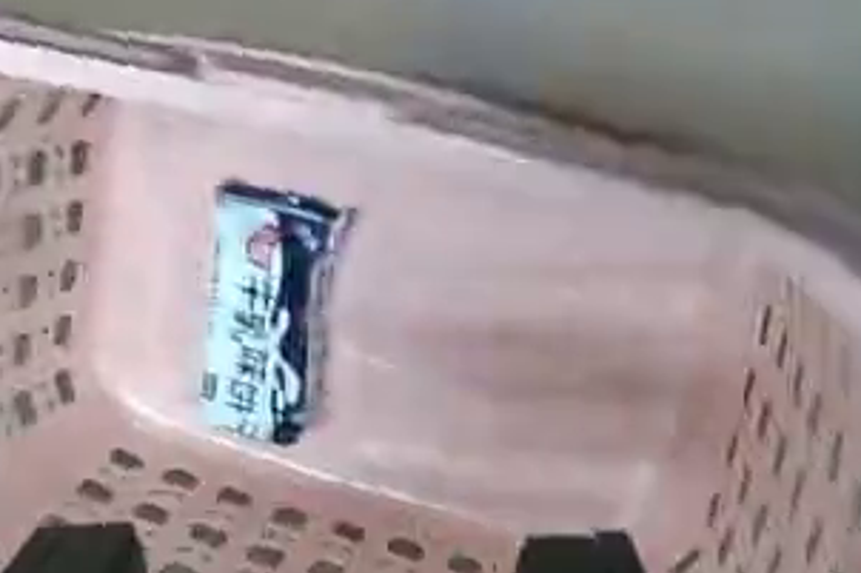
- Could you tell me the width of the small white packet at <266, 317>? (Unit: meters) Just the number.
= 0.040
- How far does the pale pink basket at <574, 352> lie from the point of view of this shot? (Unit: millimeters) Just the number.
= 385
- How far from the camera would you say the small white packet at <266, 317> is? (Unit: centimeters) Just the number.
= 38.4
